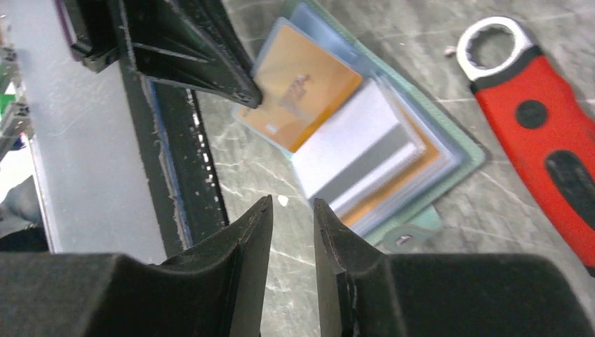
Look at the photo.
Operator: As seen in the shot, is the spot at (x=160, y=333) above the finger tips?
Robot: no
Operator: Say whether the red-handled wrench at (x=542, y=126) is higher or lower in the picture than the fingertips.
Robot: higher
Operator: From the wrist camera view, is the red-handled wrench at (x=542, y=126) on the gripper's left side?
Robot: no
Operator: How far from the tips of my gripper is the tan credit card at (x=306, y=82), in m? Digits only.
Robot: 0.081
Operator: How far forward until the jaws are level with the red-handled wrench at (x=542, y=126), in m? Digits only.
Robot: 0.025
